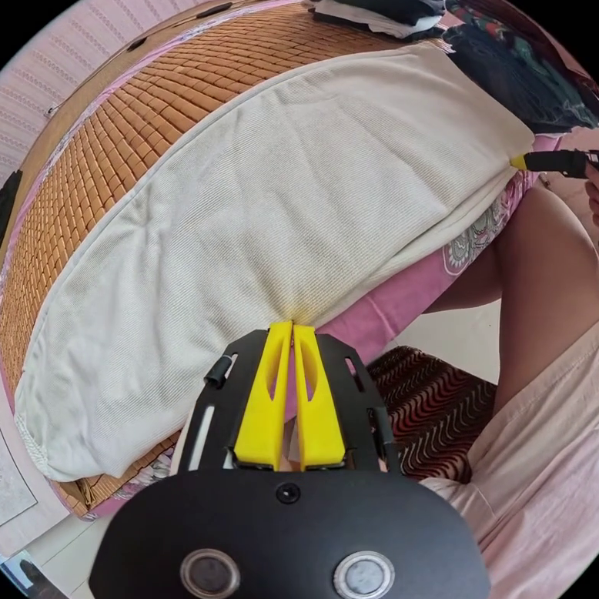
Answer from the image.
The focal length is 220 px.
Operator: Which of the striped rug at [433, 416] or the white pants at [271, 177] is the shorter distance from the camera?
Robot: white pants
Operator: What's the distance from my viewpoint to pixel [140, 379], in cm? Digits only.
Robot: 19.9
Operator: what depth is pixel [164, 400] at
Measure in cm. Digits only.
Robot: 19.4
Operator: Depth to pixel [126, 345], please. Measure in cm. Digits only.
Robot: 21.0
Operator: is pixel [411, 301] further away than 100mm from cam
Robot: yes
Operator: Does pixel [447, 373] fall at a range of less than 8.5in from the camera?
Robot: no
